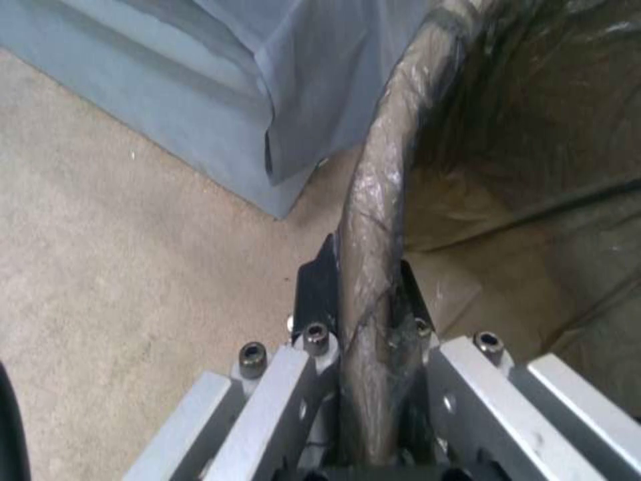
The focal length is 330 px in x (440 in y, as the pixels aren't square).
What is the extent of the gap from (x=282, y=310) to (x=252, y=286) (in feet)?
0.16

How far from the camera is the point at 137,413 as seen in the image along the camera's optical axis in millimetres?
352

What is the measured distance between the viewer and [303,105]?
0.28 m

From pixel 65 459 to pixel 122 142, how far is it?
1.135ft

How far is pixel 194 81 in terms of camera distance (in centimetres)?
35.2

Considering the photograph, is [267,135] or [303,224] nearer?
[267,135]

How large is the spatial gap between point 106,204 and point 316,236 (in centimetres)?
30.3

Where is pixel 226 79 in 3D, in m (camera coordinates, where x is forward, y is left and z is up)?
(0.276, 0.080, 0.106)

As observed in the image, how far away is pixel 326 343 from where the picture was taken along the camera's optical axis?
0.10m

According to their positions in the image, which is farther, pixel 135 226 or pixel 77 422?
pixel 135 226

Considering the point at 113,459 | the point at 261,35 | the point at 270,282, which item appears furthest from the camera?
the point at 270,282

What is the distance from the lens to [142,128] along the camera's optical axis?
49.4 cm

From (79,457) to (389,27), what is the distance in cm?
44.5

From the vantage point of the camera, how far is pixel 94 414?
0.35m

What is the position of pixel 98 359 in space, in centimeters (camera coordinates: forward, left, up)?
(37.0, 25.6, -9.9)

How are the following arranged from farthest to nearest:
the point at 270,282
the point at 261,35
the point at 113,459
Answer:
1. the point at 270,282
2. the point at 113,459
3. the point at 261,35

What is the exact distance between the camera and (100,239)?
43.4cm

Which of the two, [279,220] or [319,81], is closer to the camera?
[319,81]

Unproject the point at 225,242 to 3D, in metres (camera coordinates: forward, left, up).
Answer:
(0.451, 0.132, 0.003)

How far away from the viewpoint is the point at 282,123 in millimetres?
276

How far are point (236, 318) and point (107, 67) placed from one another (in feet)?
0.99

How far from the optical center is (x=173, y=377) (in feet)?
1.21

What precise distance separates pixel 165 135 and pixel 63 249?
17.4 cm
